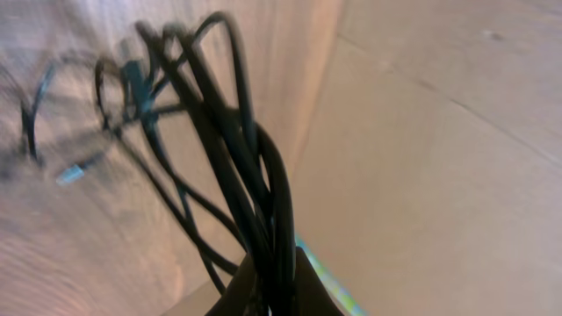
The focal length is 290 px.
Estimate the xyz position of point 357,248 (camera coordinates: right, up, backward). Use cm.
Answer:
(20.5, -24.4, -77.0)

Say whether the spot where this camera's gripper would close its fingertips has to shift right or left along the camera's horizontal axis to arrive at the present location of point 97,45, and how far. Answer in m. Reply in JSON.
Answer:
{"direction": "left", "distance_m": 0.177}

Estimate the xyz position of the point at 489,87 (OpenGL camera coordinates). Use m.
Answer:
(0.288, 0.099, -0.392)

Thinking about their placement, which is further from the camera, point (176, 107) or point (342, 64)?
point (342, 64)

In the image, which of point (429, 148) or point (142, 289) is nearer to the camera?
point (429, 148)

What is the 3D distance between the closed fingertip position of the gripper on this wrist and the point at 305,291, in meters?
0.033

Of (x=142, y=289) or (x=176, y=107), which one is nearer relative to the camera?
(x=176, y=107)

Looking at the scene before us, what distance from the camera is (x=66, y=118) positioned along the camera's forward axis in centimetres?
29.5

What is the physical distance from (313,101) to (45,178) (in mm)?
479

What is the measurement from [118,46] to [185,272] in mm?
625

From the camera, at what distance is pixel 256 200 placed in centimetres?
8.6

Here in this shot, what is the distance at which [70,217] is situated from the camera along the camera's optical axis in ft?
1.247

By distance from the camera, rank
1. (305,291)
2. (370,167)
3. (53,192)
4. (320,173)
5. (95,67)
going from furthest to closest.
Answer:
(320,173) > (370,167) > (53,192) > (95,67) > (305,291)

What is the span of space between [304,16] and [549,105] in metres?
0.348

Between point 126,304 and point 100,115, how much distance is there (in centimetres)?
51.9

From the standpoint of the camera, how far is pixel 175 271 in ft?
2.299

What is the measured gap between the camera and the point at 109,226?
0.442m

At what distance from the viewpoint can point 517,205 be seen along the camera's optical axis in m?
0.427

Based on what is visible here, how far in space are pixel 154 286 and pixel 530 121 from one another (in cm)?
78.8

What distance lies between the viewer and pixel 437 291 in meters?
0.618

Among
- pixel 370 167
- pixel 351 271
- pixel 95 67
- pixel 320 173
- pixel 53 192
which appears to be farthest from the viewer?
pixel 351 271

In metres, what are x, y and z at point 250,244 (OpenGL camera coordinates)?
(-0.009, -0.024, -0.081)

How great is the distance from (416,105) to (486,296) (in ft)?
1.260

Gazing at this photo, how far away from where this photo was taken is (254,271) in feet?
0.241

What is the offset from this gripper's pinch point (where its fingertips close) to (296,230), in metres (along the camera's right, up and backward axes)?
(0.050, -0.214, -0.891)

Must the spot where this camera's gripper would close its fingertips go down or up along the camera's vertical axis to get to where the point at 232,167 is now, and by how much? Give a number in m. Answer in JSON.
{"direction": "up", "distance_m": 0.031}

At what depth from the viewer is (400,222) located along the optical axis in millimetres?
615
